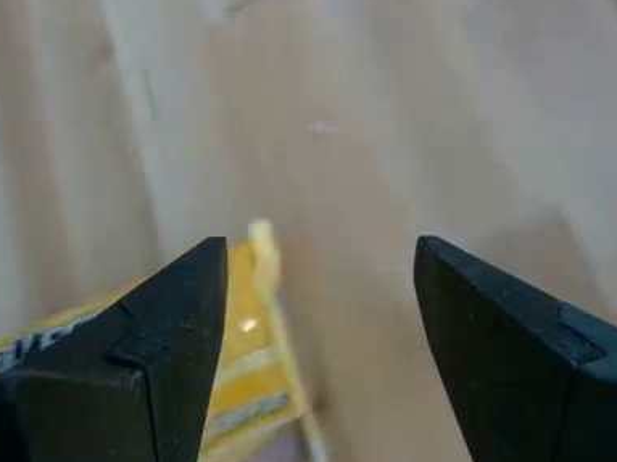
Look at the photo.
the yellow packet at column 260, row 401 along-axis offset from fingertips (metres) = 0.025
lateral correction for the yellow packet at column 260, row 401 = left
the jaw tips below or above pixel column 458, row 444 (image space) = above
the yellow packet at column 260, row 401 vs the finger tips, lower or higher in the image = lower
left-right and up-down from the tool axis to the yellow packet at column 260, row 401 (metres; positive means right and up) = -0.018, -0.059
